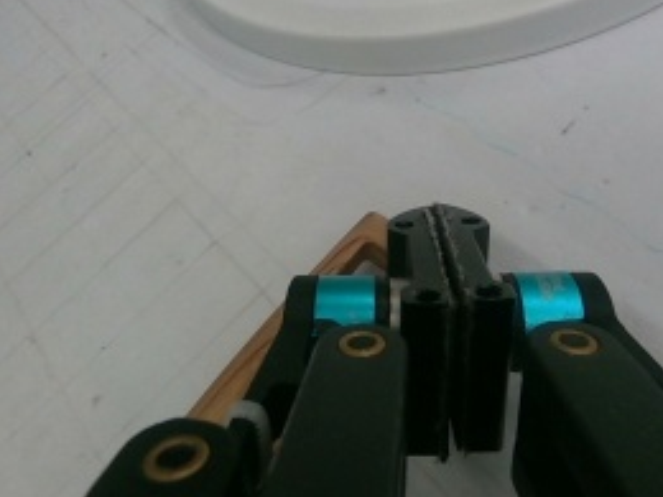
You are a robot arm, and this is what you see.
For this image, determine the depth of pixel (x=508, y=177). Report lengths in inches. 4.6
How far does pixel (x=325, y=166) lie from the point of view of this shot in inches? 5.3
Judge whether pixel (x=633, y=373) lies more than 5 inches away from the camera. No.
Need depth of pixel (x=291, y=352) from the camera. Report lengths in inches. 2.9
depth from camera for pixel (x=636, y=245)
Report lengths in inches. 4.0
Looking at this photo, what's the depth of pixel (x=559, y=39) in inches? 4.9
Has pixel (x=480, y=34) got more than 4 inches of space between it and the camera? Yes.
